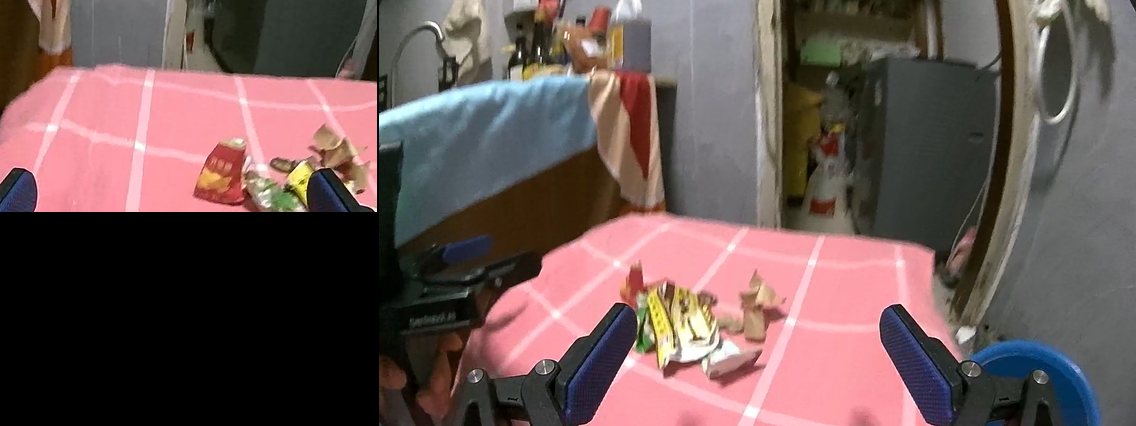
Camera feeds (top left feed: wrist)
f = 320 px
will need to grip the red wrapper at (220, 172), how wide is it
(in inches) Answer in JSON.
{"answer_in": 1.2}
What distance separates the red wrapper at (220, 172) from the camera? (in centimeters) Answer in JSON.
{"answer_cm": 21.6}
